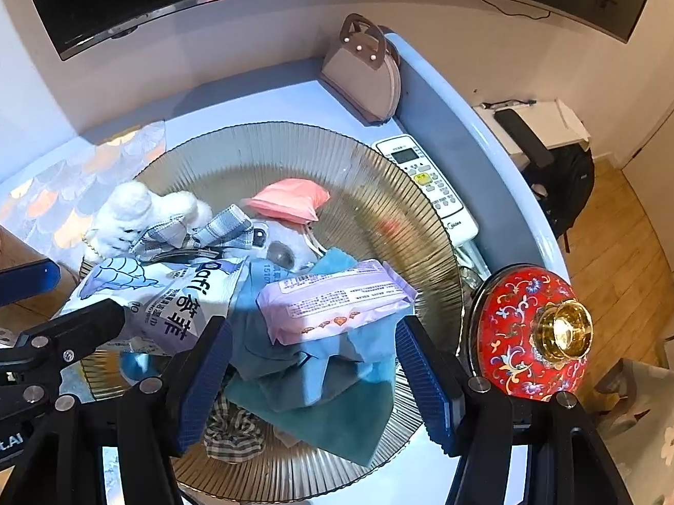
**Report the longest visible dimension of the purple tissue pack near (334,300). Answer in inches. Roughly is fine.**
about 3 in

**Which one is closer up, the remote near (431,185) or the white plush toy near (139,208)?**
the white plush toy

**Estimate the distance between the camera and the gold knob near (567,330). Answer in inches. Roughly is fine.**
about 5 in

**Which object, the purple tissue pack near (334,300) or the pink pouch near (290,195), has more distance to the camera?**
the pink pouch

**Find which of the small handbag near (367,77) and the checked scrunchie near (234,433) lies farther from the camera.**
the small handbag

